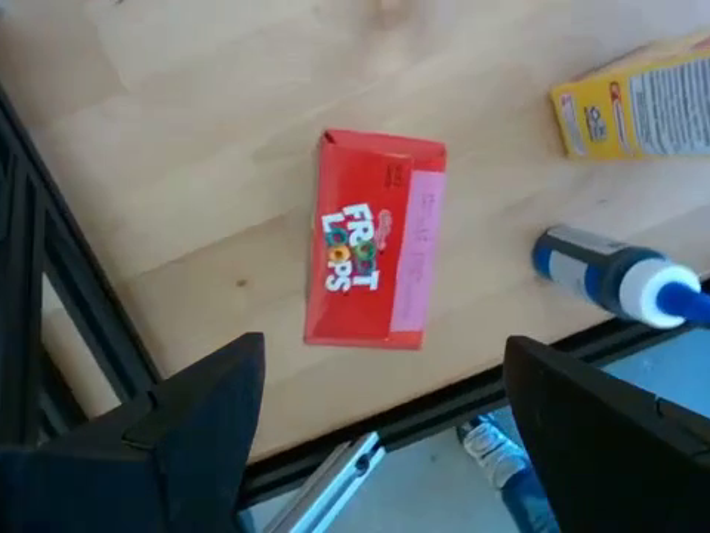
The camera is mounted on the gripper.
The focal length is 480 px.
Please report the offset of the blue-capped bottle from the fingertips as a signed x, y, z triple in meters along the camera axes x forward, y left, z up. Answer: (0.103, -0.115, 0.018)
